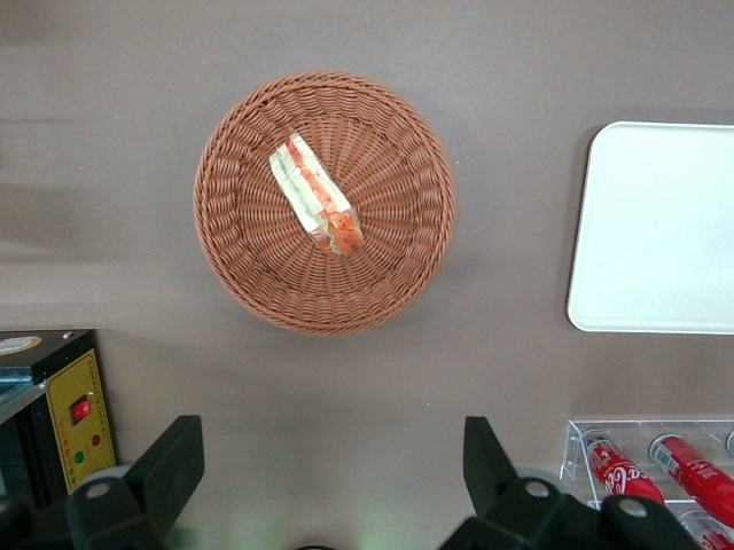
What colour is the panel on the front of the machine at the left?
The panel is yellow.
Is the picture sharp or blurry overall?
Mostly sharp and clear
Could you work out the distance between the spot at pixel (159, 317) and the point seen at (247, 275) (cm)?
14.8 centimetres
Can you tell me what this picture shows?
A wrapped sandwich sits in a round wicker basket on a grey surface, with a pale tray, red bottles in a clear holder, a black and yellow machine, and dark gripper parts around the edges.
